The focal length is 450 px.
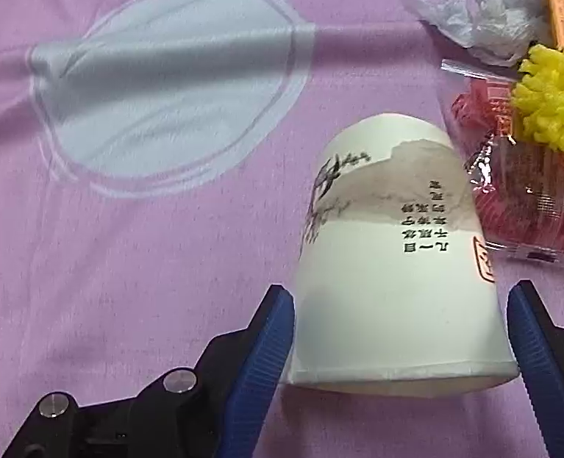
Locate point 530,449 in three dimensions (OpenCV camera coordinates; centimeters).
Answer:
(9.1, 9.2, 14.6)

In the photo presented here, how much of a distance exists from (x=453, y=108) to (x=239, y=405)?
0.500 ft

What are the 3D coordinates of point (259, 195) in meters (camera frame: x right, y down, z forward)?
(-0.010, -0.014, 0.195)

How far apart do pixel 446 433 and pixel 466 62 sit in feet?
0.564

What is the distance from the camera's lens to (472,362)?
0.101 m

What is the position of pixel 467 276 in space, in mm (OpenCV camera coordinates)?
(48, 13, 112)

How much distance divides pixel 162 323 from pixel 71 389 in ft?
0.188

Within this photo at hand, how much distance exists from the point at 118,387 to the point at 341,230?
0.122m

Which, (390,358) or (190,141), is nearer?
(390,358)

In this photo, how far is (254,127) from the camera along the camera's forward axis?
20.5 centimetres

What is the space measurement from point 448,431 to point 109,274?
15.4 cm

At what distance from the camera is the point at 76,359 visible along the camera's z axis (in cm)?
18.3

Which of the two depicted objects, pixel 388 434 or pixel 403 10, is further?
pixel 403 10

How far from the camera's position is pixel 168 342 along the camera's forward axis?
18.1 centimetres

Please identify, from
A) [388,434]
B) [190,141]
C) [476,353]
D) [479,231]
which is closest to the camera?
[476,353]

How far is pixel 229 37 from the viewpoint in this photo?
0.206 metres

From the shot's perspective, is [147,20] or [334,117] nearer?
[334,117]

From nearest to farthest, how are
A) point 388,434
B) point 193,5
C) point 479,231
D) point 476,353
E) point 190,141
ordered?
1. point 476,353
2. point 479,231
3. point 388,434
4. point 190,141
5. point 193,5

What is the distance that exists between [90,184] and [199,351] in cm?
9.5

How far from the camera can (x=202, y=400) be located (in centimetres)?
8.2

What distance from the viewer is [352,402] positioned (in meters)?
0.164

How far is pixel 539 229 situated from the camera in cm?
14.6

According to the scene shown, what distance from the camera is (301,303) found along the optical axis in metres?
0.131
